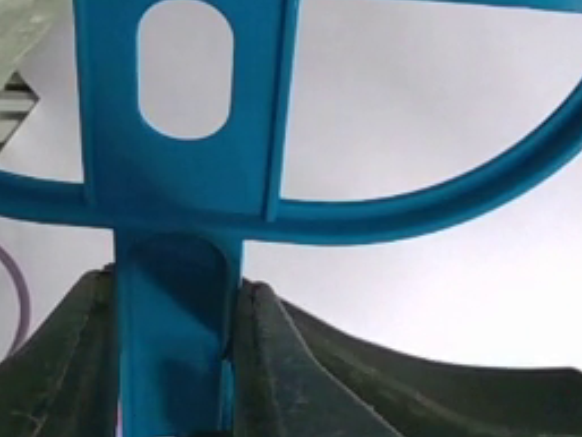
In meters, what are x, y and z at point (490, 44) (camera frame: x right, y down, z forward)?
(0.114, -0.101, 0.571)

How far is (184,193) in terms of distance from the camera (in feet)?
0.418

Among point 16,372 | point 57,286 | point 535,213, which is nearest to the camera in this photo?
point 16,372

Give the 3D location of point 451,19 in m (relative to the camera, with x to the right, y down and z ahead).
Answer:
(0.093, -0.117, 0.576)

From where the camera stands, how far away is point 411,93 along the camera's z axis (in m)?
0.587

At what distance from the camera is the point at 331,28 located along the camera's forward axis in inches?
23.49

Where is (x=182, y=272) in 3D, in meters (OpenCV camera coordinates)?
(-0.015, 0.007, 0.137)

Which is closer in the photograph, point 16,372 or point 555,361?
point 16,372

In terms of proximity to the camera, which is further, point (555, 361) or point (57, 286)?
point (57, 286)

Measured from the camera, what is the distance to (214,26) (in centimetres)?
62.0

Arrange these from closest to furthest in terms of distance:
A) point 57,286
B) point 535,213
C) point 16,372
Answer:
1. point 16,372
2. point 535,213
3. point 57,286

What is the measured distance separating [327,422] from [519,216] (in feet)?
1.650

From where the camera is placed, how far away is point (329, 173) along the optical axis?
60.6 centimetres

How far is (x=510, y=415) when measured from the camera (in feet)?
0.731

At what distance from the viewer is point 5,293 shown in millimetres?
697

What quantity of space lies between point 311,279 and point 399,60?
0.146 metres

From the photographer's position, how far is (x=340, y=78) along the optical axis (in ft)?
1.965

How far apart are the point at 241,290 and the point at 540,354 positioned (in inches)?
18.79

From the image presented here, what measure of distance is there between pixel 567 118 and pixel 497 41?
0.467 m

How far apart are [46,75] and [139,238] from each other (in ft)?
1.853

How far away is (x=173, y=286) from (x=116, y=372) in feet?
0.049

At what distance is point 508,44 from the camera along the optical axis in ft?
1.864
